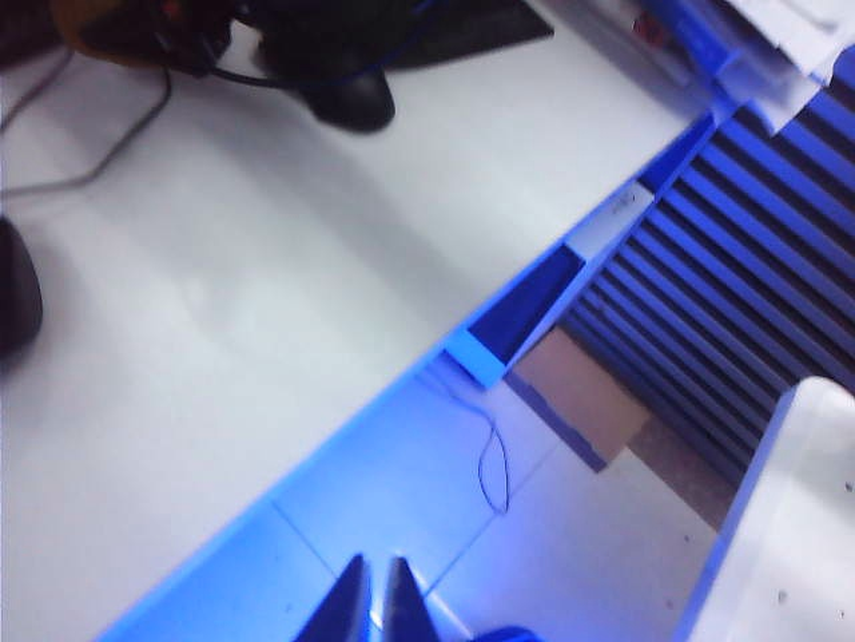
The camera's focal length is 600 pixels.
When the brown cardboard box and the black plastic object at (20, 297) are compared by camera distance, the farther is the brown cardboard box.
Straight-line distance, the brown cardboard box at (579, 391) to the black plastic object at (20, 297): 112 centimeters.
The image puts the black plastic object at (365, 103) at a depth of 46 centimeters.
